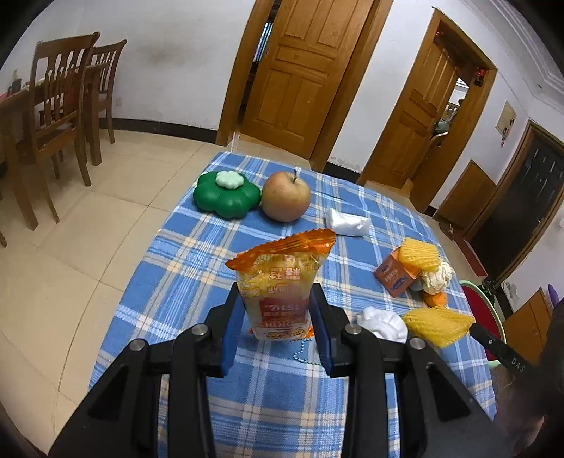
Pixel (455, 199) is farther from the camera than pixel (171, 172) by 63 cm.
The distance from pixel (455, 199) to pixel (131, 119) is 358 cm.
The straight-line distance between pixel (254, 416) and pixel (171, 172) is 147 cm.
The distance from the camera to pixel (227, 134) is 172 cm.
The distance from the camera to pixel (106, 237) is 79 cm.
